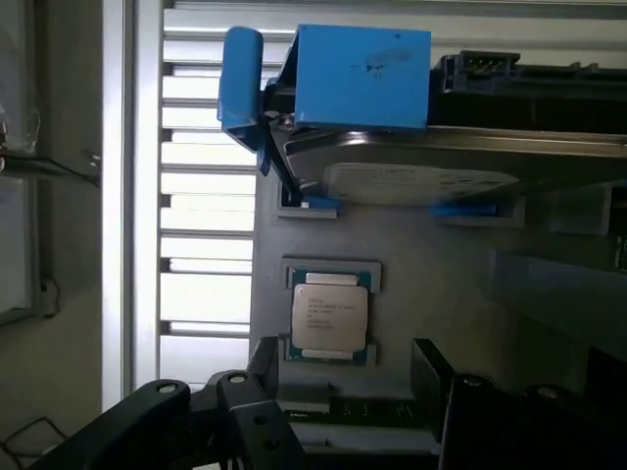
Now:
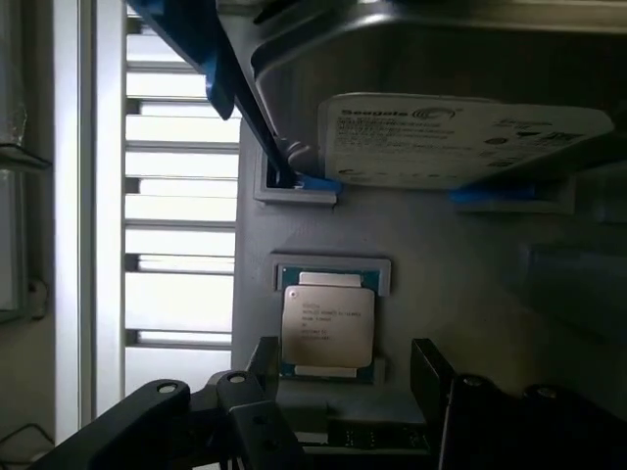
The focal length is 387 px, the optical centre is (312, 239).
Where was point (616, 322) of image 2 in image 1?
[550, 312]
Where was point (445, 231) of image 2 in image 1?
[426, 239]
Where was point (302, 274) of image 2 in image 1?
[308, 275]
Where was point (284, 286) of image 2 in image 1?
[294, 284]
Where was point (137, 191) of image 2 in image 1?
[169, 205]
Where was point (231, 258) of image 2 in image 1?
[250, 261]
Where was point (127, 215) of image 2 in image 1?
[162, 226]
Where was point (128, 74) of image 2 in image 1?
[164, 109]
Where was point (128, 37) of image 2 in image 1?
[164, 79]
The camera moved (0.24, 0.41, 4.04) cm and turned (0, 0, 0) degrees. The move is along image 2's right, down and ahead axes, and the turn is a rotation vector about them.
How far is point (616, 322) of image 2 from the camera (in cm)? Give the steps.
In image 1: (550, 312)
Lens distortion: small
Corrected for the turn = (550, 312) rotated by (0, 0, 0) degrees = (550, 312)
Parallax in x = 550 − 616 = -66 px
Pixels from centre = 550 − 312 = 238 px
Depth = (focal length × move right − pixels from centre × move ahead) ÷ parallax = (387 × 0.24 − 238 × 4.04) ÷ (-66) = (92.88 − 961.52) ÷ (-66) = -868.64 ÷ (-66) = 13.2 cm
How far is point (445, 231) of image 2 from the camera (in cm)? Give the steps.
In image 1: (426, 239)
Lens distortion: small
Corrected for the turn = (426, 239) rotated by (0, 0, 0) degrees = (426, 239)
Parallax in x = 426 − 445 = -19 px
Pixels from centre = 426 − 312 = 114 px
Depth = (focal length × move right − pixels from centre × move ahead) ÷ parallax = (387 × 0.24 − 114 × 4.04) ÷ (-19) = (92.88 − 460.56) ÷ (-19) = -367.68 ÷ (-19) = 19.4 cm
